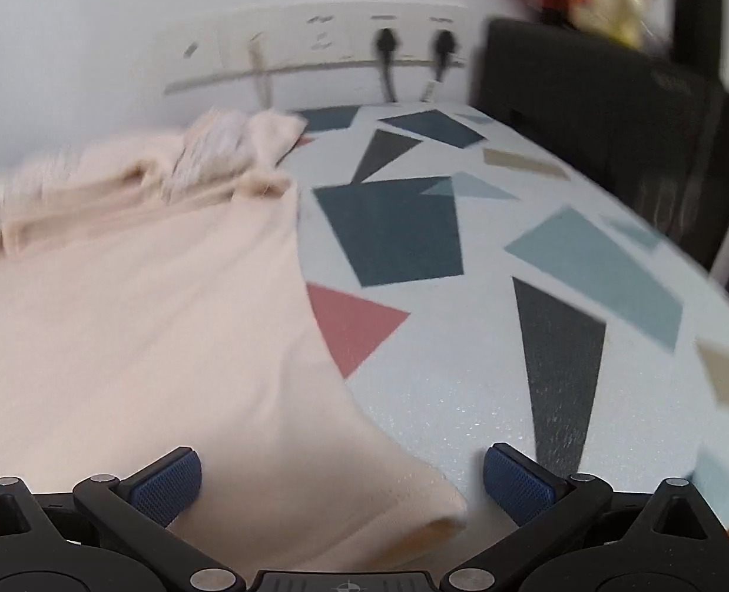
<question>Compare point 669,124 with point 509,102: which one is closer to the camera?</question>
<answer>Point 669,124.</answer>
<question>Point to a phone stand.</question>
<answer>Phone stand not visible.</answer>
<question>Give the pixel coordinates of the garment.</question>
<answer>116,337</answer>
